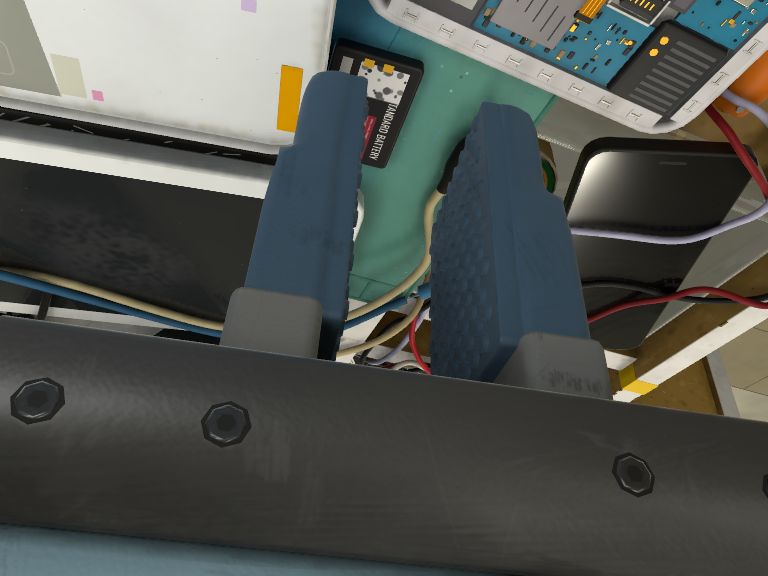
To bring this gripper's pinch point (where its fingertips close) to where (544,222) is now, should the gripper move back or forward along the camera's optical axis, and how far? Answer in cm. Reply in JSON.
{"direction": "back", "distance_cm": 3.1}

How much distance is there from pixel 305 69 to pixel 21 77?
8.2cm

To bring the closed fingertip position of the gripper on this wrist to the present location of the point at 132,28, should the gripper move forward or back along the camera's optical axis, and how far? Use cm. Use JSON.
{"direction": "forward", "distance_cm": 3.9}

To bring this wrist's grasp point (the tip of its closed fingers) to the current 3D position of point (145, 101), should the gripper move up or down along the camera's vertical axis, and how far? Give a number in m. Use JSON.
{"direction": "up", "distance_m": 0.030}

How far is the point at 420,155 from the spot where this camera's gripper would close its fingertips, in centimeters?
9.7

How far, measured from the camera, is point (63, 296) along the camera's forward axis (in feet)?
0.831

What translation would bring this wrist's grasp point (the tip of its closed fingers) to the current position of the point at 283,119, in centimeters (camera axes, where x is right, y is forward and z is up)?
(-3.4, 6.0, 2.5)

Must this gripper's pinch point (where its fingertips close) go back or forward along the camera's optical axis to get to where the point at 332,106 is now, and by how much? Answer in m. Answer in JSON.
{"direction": "back", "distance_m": 0.024}

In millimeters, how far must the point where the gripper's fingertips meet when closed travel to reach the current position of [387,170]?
102

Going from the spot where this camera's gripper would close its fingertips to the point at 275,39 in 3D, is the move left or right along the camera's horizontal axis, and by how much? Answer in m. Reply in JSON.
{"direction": "left", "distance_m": 0.033}

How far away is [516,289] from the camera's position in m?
0.090

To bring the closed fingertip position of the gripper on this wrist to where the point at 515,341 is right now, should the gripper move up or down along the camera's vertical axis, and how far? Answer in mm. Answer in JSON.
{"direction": "down", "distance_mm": 32}

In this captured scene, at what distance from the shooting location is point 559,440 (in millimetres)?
69

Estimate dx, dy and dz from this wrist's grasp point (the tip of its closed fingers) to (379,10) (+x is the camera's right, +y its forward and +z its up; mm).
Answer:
(-5, 44, 50)

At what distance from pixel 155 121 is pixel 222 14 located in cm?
4.5

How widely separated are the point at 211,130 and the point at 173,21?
0.036m

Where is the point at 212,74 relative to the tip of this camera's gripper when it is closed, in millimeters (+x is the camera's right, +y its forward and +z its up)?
(-52, 49, 35)

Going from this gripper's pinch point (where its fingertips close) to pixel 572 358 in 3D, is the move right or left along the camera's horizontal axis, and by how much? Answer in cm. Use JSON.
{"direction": "right", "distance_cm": 2.0}

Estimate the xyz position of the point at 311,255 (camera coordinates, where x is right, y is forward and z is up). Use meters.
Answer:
(-0.010, 0.085, 0.004)

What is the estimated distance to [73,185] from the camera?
8.36 inches
